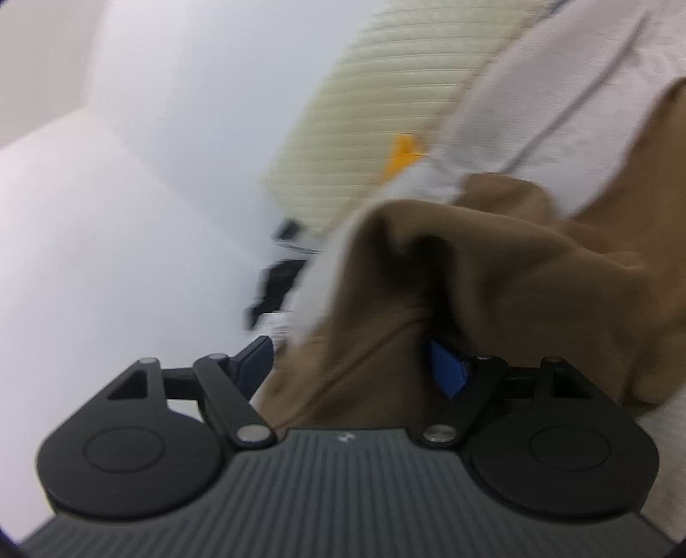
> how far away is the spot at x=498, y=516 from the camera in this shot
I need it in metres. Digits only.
0.035
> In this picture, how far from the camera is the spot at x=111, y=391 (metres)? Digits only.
0.064
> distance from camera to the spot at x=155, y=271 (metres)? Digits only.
1.319
